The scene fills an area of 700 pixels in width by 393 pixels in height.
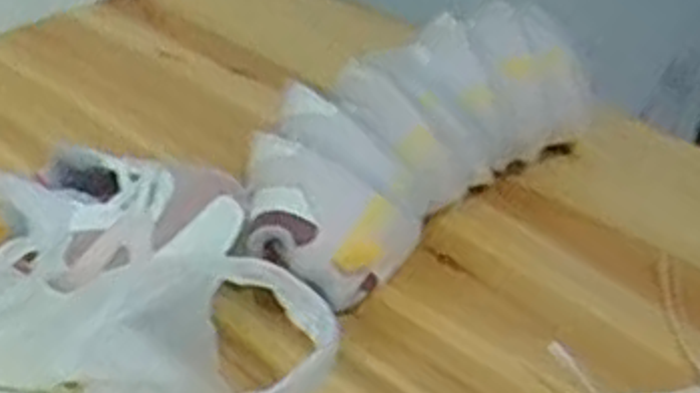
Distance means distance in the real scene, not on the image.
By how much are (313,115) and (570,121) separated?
20.4 cm

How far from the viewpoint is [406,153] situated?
2.041 ft

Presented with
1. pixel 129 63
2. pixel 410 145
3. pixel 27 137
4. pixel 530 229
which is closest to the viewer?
pixel 410 145

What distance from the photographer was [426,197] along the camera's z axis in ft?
2.197

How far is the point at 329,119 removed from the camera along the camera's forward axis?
61.4 centimetres

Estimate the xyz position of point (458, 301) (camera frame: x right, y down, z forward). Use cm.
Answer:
(6.2, 6.1, 64.8)

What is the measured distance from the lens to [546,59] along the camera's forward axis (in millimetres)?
684

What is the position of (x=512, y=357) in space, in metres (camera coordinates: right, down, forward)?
(0.087, 0.087, 0.606)

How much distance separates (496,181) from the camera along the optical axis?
714mm

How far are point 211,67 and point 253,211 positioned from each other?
28.0 cm

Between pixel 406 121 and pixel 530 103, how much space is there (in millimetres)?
100

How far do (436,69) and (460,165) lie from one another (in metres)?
0.059

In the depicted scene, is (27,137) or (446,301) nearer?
(446,301)

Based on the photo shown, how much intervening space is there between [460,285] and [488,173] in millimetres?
79

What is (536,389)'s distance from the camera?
590mm

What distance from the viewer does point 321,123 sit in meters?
0.614

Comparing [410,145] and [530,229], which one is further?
[530,229]

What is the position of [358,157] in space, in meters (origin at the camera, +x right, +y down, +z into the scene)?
(0.004, -0.021, 0.613)

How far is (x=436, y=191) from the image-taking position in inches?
26.40

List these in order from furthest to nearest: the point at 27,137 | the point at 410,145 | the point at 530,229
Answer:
the point at 27,137
the point at 530,229
the point at 410,145

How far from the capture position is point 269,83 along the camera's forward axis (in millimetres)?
829

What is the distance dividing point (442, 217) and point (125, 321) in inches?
9.29

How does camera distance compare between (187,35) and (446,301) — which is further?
(187,35)
